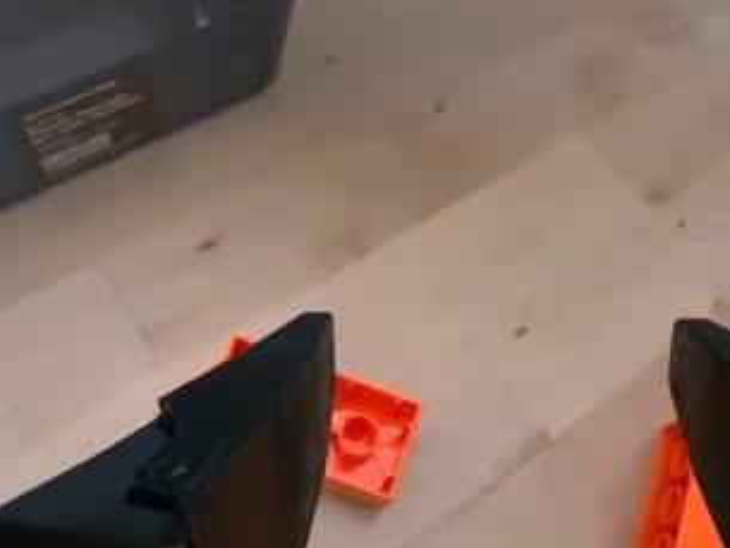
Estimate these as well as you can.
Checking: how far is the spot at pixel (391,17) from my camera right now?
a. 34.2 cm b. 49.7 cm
a
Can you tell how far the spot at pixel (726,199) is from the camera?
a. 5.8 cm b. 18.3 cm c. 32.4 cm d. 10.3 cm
c
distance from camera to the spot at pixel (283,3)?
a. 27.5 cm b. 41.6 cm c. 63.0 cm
a
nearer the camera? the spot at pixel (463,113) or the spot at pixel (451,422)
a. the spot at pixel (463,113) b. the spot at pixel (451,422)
b
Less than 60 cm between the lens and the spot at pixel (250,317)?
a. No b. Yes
b
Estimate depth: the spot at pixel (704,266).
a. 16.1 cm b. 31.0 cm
b
